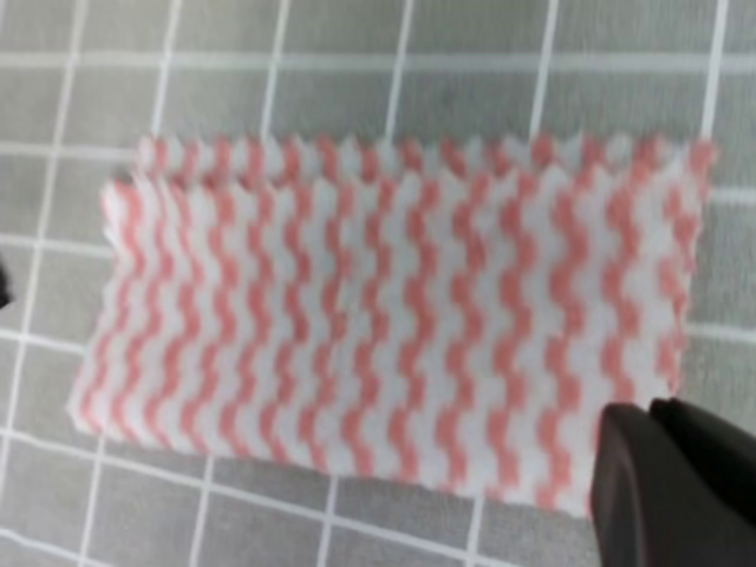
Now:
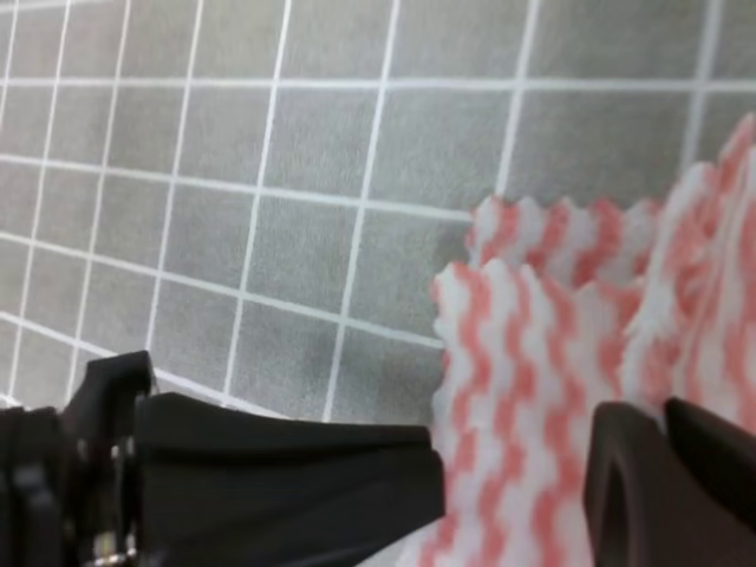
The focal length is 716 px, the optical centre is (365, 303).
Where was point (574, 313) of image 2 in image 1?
[197, 215]
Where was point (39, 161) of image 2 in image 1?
out of view
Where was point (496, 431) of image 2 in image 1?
[152, 311]
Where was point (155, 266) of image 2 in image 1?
out of view
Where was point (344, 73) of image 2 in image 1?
[39, 49]
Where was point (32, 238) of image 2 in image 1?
out of view
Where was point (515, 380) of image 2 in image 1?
[164, 271]
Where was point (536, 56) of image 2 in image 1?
[175, 36]
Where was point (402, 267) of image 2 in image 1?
[85, 196]
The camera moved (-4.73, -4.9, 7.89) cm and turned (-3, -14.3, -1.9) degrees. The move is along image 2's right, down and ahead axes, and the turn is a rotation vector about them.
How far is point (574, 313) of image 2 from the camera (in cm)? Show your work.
In image 1: (197, 215)
Lens distortion: small
Without the rotation = (197, 215) rotated by (3, 14.3, 1.9) degrees = (382, 177)
Disparity in x = 382 - 574 = -192 px
Pixels from centre = 382 - 365 = 17 px
Depth = (focal length · move right - pixels from centre · move ahead) / disparity = (716 · (-4.73) - 17 · 7.89) / (-192) = (-3386.68 - 134.13) / (-192) = -3520.81 / (-192) = 18.3 cm
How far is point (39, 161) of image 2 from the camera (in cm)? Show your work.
In image 1: out of view, so can't triangulate
Depth ≈ 35.1 cm
